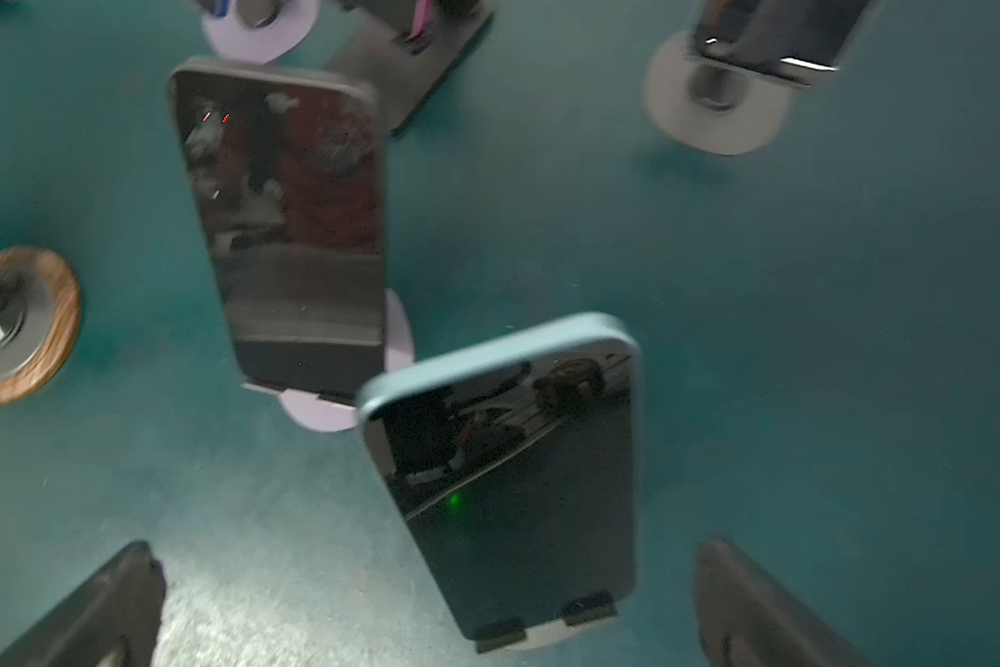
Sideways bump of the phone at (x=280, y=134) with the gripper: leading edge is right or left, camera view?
left

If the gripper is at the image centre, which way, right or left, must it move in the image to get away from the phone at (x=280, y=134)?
right

